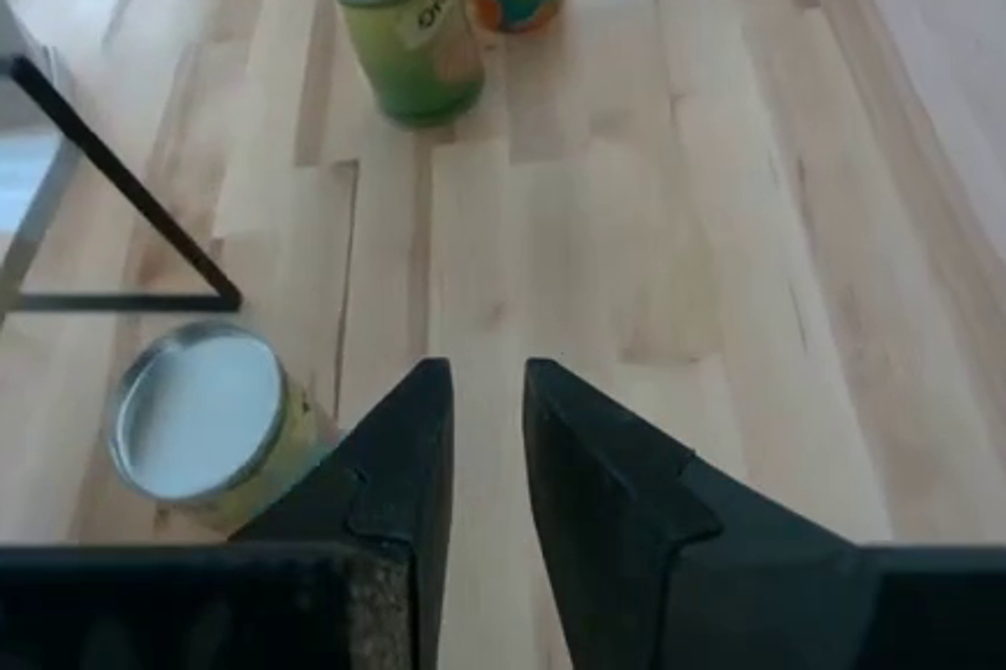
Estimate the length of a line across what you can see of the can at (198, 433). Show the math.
Actual size ≈ 6.5 cm
Opposite edges: (135, 488), (281, 363)
Apparent size = sqrt((281 - 135)^2 + (488 - 363)^2) = 192 px
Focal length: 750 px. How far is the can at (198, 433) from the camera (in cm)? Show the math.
Distance = focal length * actual size / apparent size = 750 * 6.5 / 192 = 25.4 cm
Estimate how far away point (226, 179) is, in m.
0.456
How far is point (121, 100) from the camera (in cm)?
52.4
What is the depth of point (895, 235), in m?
0.334
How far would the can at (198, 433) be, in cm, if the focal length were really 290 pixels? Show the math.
Distance = focal length * actual size / apparent size = 290 * 6.5 / 192 = 9.8 cm
